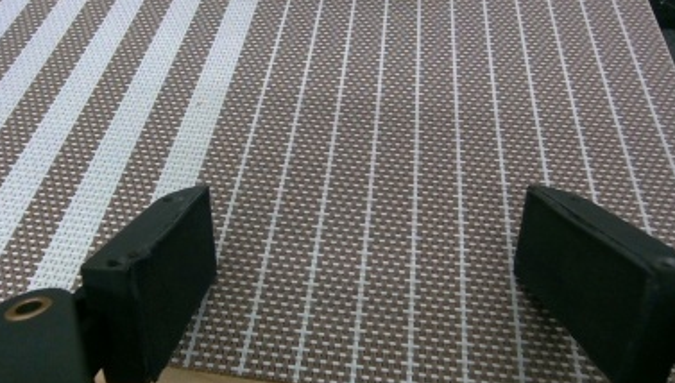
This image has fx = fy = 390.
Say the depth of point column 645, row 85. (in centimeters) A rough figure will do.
Somewhere near 13 cm.
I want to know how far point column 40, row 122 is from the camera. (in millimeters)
It's about 125 mm away.
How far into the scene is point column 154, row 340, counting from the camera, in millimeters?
About 64 mm.
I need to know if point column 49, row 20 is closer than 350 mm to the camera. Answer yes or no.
Yes
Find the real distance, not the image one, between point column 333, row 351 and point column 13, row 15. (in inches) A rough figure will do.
It comes to 7 in.
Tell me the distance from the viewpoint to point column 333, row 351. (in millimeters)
I'd estimate 93 mm.
